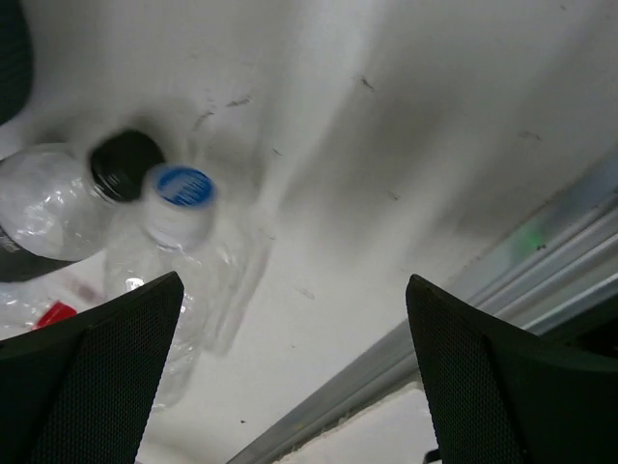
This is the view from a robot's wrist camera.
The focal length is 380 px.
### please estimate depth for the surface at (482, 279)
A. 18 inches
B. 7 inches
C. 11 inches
B

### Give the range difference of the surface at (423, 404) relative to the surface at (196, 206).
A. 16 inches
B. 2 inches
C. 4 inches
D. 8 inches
C

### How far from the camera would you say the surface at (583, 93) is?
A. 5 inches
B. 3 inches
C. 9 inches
A

